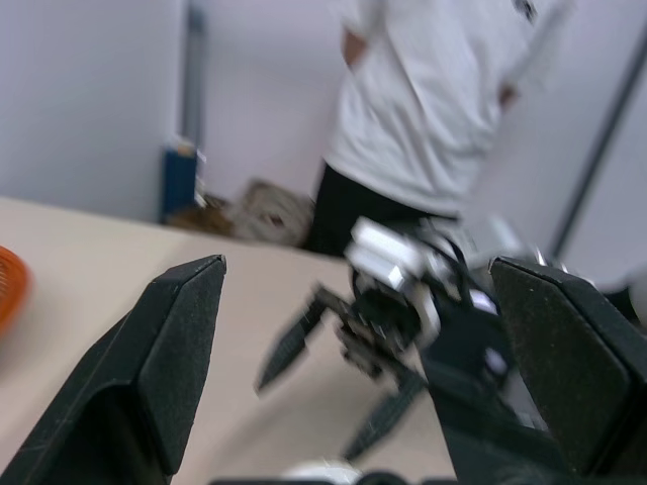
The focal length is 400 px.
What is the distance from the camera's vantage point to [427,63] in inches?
34.04

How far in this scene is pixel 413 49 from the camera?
2.828 feet

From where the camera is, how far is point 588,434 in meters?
0.067

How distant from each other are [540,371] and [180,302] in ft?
0.236

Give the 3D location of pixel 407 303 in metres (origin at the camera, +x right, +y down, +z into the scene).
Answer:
(0.054, 0.038, 0.258)

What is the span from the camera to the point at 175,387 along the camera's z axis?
69mm

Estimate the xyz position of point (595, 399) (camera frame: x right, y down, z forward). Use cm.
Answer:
(4.5, 2.6, 6.5)

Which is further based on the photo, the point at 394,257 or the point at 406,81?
the point at 406,81

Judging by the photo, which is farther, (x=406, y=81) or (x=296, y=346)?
(x=406, y=81)

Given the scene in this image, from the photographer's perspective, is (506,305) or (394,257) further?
(394,257)

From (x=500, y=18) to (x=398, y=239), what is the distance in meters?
0.834

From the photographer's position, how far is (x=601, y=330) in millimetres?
65

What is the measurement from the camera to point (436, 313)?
0.847ft

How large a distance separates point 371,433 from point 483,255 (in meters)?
0.165

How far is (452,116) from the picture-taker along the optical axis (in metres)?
0.898

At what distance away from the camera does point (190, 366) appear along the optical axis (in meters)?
0.077

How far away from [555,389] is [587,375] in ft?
0.033

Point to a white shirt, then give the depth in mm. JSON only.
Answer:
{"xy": [435, 101], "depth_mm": 886}
